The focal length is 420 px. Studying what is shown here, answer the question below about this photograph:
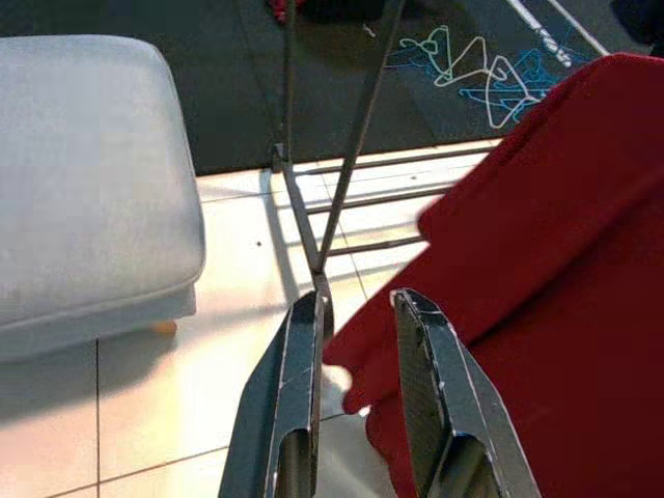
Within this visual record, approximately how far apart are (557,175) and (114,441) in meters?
0.789

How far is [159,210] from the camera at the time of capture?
573 mm

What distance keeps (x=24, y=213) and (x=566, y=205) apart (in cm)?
60.6

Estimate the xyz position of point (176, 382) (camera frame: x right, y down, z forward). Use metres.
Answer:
(-0.295, 0.253, 0.794)

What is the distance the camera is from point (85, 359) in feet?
2.613

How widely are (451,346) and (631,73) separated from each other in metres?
0.302

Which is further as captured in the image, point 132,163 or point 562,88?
point 132,163

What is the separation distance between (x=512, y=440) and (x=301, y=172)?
3.082ft

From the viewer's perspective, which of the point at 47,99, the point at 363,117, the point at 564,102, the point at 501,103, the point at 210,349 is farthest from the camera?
the point at 501,103

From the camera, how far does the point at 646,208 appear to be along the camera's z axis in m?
0.278

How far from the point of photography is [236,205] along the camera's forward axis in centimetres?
101.4

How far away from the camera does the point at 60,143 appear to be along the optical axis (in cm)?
60.4

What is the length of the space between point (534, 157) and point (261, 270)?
2.239 feet

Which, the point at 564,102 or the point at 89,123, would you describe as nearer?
the point at 564,102

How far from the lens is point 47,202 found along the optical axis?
0.549m

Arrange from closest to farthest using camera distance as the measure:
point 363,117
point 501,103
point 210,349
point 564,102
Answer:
point 564,102
point 363,117
point 210,349
point 501,103

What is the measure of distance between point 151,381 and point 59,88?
0.521 meters

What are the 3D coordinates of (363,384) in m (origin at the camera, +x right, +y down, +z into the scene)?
(0.042, 0.197, 0.610)

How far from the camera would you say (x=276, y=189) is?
1.064 meters

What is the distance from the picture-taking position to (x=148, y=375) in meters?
0.796

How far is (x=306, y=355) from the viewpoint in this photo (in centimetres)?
8.0

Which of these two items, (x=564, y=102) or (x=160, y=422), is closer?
(x=564, y=102)

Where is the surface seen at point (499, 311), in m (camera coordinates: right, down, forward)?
(0.139, 0.054, 0.358)
